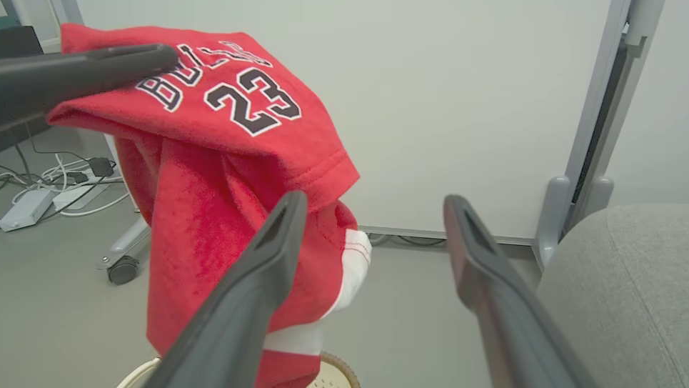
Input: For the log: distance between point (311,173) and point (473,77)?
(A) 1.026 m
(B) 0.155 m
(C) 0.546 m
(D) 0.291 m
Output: C
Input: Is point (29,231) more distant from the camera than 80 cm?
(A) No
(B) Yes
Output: B
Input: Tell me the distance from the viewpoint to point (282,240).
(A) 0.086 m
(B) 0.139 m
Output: A
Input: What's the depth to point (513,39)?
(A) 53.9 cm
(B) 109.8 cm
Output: A
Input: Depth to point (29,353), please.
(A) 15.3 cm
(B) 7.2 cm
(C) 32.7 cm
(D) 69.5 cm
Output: D
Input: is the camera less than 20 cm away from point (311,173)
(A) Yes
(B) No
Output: A
